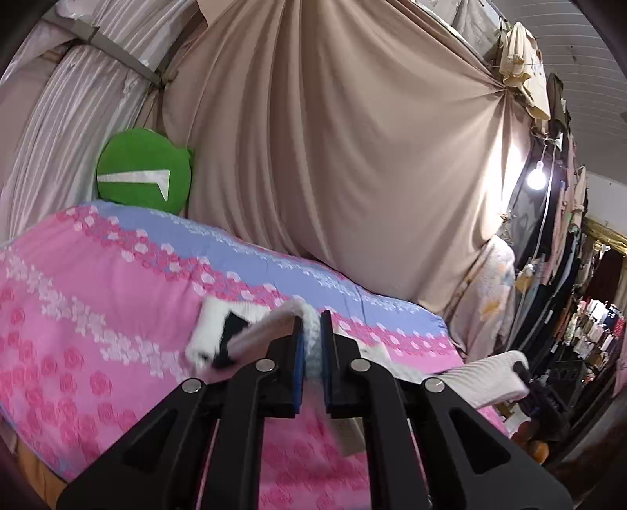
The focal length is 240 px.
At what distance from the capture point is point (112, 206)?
52.3 centimetres

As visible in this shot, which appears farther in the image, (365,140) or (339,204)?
(339,204)

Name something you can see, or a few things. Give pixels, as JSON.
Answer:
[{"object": "bed", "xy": [98, 314]}]

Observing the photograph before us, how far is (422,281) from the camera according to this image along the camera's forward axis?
0.994 metres

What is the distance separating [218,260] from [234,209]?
26.4 cm

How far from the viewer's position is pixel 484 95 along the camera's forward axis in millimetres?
661

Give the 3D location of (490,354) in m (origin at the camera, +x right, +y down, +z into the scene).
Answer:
(0.762, 0.425, 0.761)

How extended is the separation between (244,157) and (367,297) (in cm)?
66.6

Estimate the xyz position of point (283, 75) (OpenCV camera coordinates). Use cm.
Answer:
(-8.7, -54.5, 58.3)

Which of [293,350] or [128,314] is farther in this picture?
[128,314]

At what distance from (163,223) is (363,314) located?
68.6 cm

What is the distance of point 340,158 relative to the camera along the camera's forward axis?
0.701m

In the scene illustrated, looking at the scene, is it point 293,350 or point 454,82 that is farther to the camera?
point 454,82

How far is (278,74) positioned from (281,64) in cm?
3.9

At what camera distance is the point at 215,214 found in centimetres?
80.4

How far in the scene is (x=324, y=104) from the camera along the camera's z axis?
2.030ft

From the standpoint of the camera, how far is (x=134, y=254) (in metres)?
0.445

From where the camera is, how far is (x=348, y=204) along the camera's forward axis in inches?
30.80
